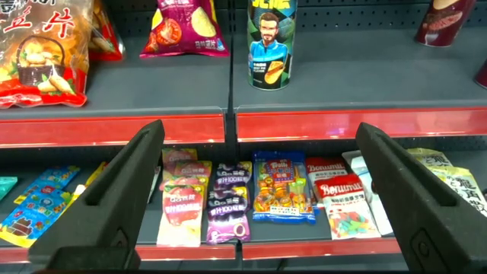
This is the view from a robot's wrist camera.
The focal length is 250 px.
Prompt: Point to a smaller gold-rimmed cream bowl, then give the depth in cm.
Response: I'd need a view that shows the smaller gold-rimmed cream bowl, and this one doesn't.

